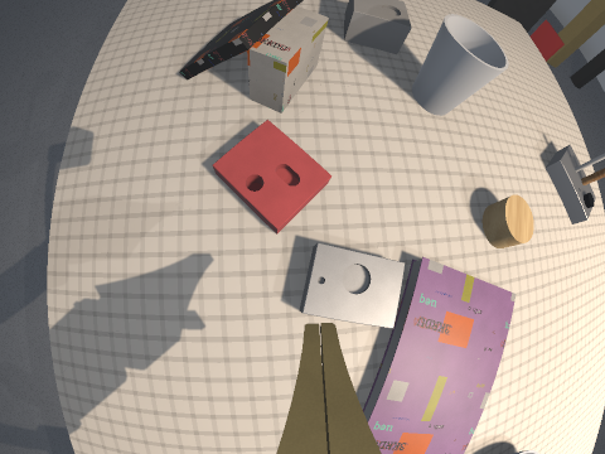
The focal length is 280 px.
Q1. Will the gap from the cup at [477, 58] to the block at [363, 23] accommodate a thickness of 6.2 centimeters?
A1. no

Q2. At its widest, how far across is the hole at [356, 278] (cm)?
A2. 2.2

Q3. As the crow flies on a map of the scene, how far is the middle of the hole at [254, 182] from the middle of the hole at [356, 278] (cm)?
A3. 10.4

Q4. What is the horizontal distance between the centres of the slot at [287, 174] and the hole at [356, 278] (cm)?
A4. 9.4

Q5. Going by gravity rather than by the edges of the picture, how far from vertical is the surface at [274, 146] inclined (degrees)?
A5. 90

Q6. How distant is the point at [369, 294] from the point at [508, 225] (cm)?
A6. 15.4

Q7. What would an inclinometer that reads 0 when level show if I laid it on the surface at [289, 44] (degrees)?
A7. 0

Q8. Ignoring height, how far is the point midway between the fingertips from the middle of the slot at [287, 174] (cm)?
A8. 10.2

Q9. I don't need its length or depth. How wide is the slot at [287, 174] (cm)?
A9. 1.2

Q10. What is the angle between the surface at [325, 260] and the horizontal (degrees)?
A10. 0

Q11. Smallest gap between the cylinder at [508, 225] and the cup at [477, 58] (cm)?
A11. 10.8

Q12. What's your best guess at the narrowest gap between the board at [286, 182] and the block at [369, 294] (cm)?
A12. 2.7

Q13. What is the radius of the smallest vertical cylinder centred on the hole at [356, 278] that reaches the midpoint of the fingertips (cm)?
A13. 4.7

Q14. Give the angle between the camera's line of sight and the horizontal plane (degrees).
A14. 76

